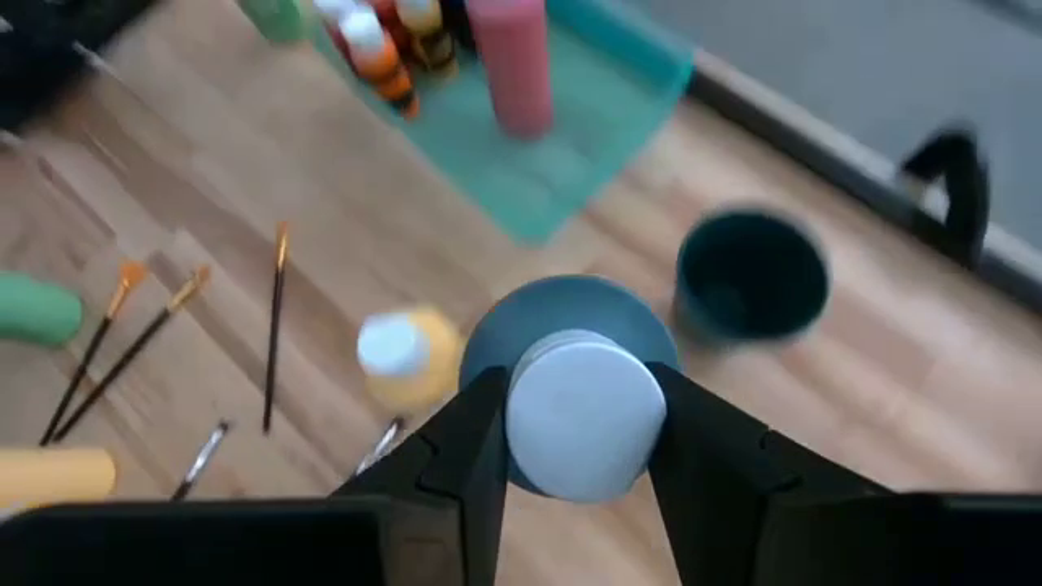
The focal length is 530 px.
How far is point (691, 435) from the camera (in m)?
0.077
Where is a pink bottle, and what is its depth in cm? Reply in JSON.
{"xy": [497, 31], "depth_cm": 32.8}
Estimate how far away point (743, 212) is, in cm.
30.2
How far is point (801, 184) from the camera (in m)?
0.409
